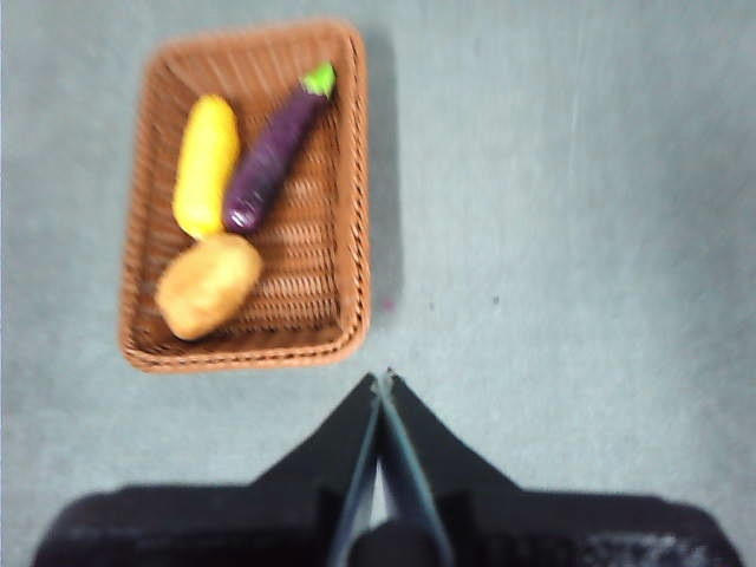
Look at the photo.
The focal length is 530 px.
Pushing the tan potato rightward: does that bring it nearer the image centre? yes
In a y-up frame laid over the photo, is the y component of the offset vector from the purple eggplant toward the tan potato negative or positive? negative
Ranking the objects by how close they appear to the image's bottom edge, closest first, does the purple eggplant rank above the tan potato? no
